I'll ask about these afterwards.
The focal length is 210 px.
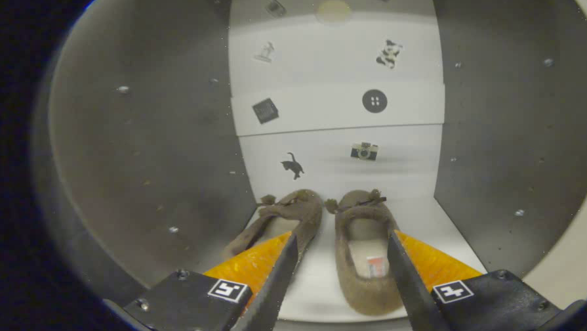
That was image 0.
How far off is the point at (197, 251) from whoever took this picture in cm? Measured from the camera, the point at (197, 251) is 21.9 cm away.
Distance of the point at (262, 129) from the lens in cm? The estimated depth of the point at (262, 129) from the camera is 34.3 cm.
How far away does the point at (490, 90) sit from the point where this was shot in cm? Looking through the camera, the point at (490, 90) is about 14.0 cm away.
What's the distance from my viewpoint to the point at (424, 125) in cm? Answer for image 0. The point at (424, 125) appears at a camera distance of 28.2 cm.
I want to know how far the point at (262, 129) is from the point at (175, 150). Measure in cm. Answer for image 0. As the crow flies, the point at (262, 129) to the point at (175, 150) is 16.1 cm.
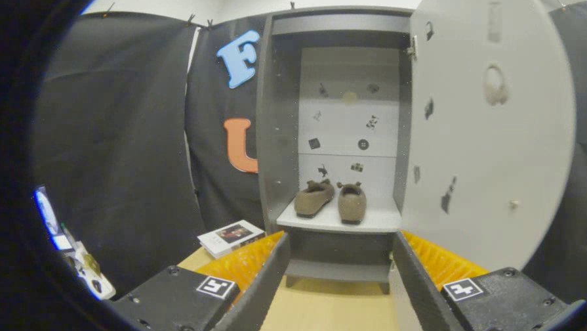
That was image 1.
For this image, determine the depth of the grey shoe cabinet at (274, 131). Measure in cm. Looking through the camera, the grey shoe cabinet at (274, 131) is about 57.3 cm away.
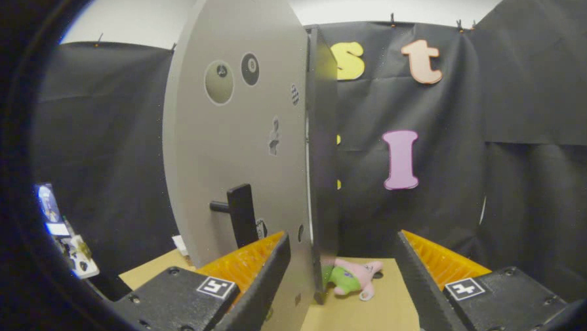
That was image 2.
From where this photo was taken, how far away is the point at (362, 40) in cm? The point at (362, 40) appears at a camera distance of 93.8 cm.
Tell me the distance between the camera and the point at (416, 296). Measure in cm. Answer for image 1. The range from the camera to the point at (416, 296) is 8.1 cm.
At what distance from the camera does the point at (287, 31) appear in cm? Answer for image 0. In camera coordinates, the point at (287, 31) has a depth of 27.5 cm.
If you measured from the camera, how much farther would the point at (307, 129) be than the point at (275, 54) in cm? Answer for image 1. The additional distance from the camera to the point at (307, 129), beyond the point at (275, 54), is 21.9 cm.
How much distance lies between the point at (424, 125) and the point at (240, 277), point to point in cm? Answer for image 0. Measured in 3D, the distance from the point at (424, 125) to the point at (240, 277) is 32.8 cm.
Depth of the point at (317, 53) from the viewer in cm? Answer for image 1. Judging by eye, the point at (317, 53) is 67.7 cm from the camera.
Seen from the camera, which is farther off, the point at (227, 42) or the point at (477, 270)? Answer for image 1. Ranking the point at (227, 42) and the point at (477, 270) by depth, the farther comes out as the point at (227, 42).
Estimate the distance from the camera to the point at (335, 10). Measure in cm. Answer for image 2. The distance between the lens and the point at (335, 10) is 97.3 cm.
